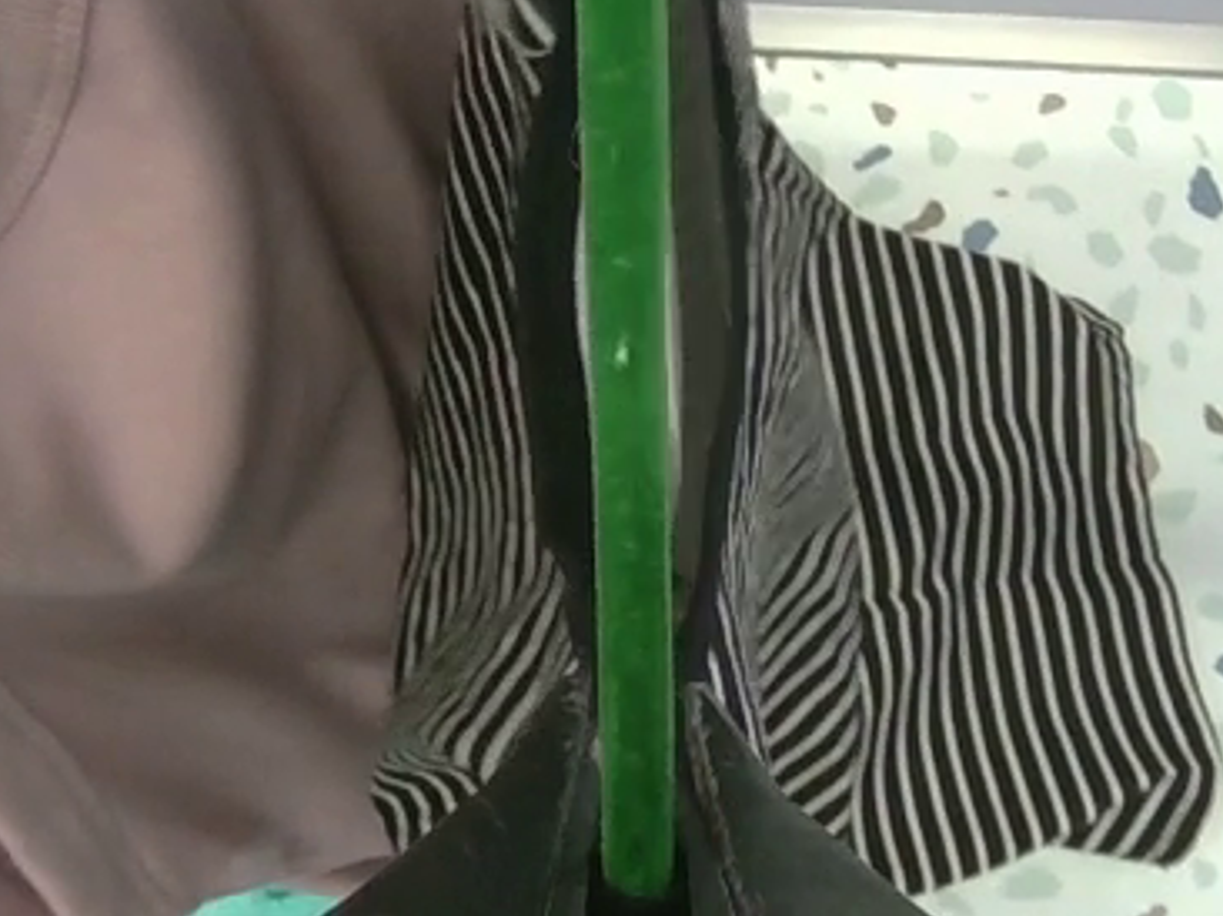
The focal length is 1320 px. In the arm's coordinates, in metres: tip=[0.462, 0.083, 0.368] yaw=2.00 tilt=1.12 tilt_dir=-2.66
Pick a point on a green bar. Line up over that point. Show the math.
Green bar: pixel (619, 222)
Where the gripper would land: (765, 810)
Offset right in the picture ≈ 0.007 m, after correcting for the viewing angle (in raw pixels, the point is left of the landing spot)
Offset up in the picture ≈ 0.025 m
Picture right, in the arm's axes = (cos(yaw), sin(yaw)) = (cos(2.00), sin(2.00)) = (-0.416, 0.909)
Picture up, in the arm's axes = (-sin(yaw), cos(yaw)) = (-0.909, -0.416)
Move = offset right × picture right + offset up × picture up = 0.007 × (-0.416, 0.909) + 0.025 × (-0.909, -0.416) = (-0.026, -0.004) m
New position = tip + move = (0.462, 0.083) + (-0.026, -0.004) = (0.436, 0.079) m
Length of the move = √((-0.026)² + (-0.004)²) = 0.026 m
Lined up to begin with (within 0.02 m)? 0.026 ≥ 0.02, so no
